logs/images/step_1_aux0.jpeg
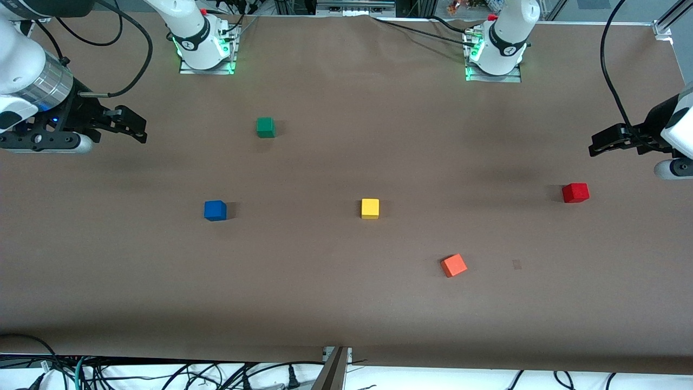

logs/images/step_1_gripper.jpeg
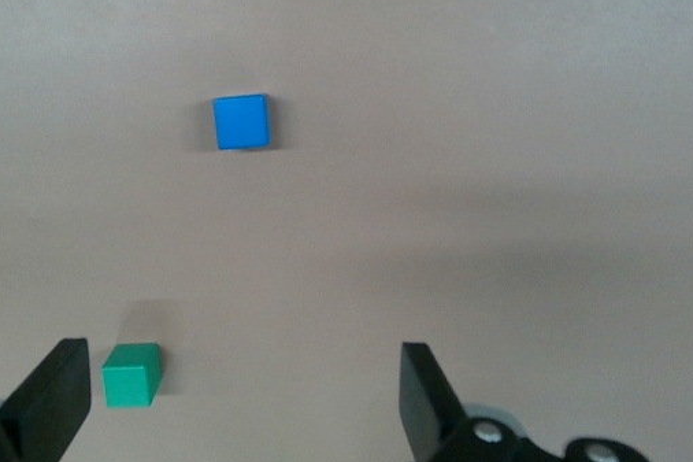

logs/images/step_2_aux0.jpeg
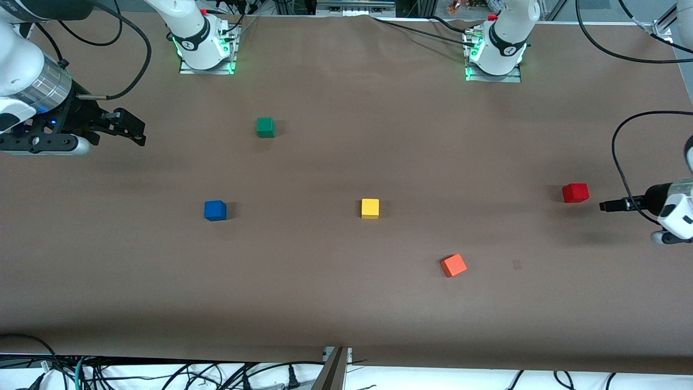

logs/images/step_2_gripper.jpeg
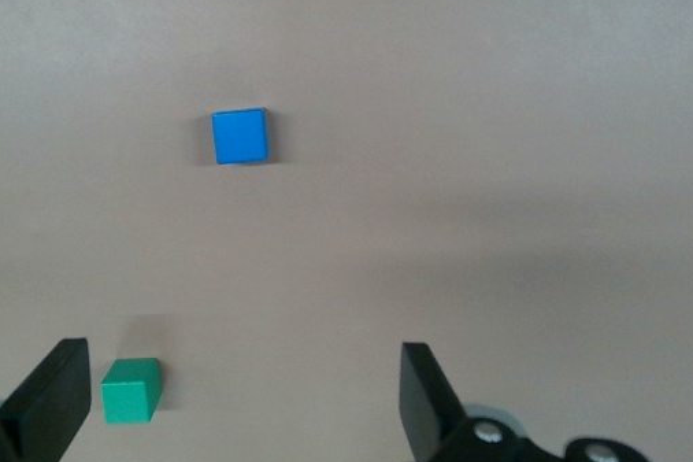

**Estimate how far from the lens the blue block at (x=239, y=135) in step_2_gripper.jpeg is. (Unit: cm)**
52 cm.

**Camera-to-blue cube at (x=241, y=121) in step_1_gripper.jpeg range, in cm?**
Somewhere near 52 cm.

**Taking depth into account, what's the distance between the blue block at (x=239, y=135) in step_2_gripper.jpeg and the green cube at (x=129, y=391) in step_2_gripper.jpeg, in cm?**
That's roughly 30 cm.

